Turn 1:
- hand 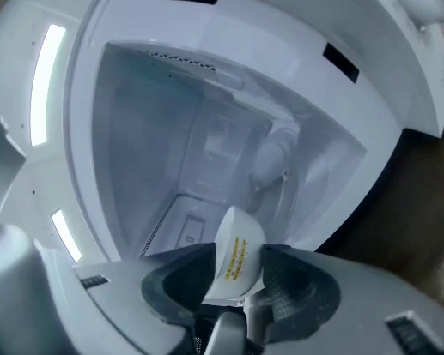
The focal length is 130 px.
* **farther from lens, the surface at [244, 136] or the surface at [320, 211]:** the surface at [244, 136]
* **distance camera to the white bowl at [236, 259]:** 0.09 meters
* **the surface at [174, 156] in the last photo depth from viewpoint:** 0.27 meters
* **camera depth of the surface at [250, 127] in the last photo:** 0.31 meters
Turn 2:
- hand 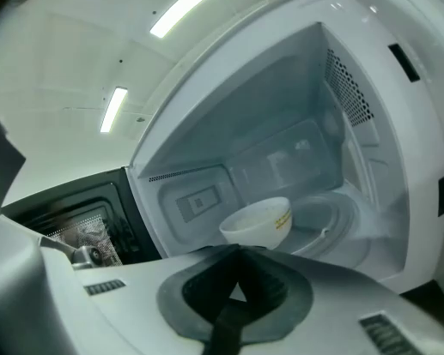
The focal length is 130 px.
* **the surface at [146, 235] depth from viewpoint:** 0.19 meters
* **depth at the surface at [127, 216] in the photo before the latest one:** 0.15 meters
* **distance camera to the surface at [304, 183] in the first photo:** 0.10 meters
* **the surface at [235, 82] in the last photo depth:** 0.08 meters
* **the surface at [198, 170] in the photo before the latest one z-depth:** 0.37 meters
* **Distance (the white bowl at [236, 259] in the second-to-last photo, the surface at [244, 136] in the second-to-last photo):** 0.29 meters
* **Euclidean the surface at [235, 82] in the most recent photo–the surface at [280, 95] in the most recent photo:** 0.07 meters
